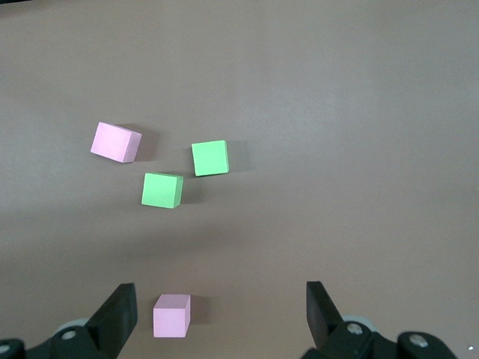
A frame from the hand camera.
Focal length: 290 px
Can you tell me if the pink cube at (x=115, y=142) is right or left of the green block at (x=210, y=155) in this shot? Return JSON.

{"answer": "left"}

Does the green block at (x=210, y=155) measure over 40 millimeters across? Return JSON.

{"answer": true}

